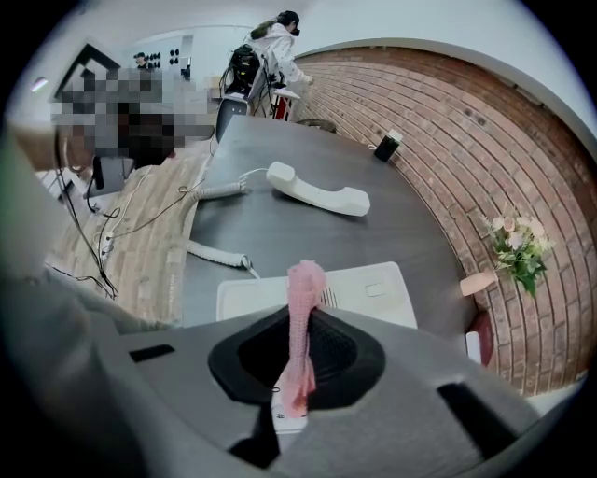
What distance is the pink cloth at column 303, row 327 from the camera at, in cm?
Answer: 8.7 cm.
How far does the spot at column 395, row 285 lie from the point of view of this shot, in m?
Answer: 0.141 m.
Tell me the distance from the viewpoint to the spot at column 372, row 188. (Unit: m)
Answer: 0.394 m.
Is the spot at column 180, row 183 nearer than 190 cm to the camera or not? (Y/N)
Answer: Y.
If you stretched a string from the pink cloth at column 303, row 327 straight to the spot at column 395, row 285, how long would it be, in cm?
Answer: 12.1 cm.
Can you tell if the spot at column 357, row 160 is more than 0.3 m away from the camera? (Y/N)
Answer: Y.
